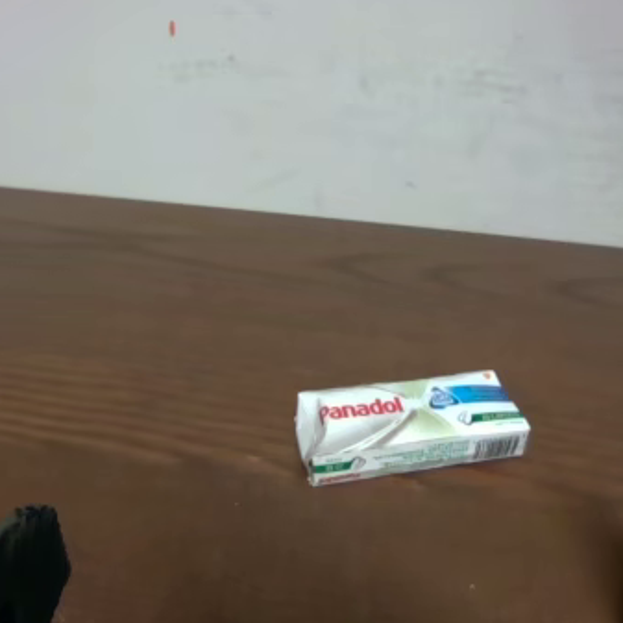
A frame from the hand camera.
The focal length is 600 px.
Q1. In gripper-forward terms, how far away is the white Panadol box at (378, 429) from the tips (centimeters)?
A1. 18.9 cm.

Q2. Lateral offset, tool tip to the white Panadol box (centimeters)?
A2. 2.2 cm to the right.

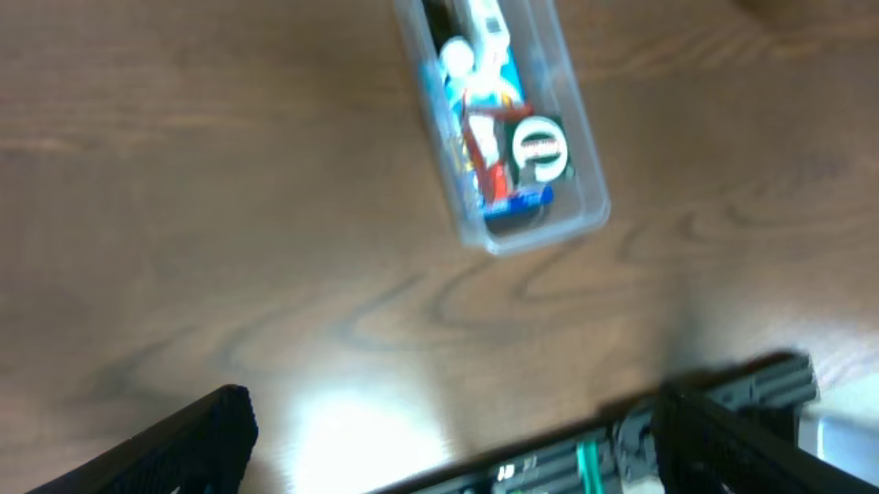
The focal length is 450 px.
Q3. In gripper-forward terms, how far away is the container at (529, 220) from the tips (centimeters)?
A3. 37.0 cm.

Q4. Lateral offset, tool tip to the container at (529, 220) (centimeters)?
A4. 9.1 cm to the right.

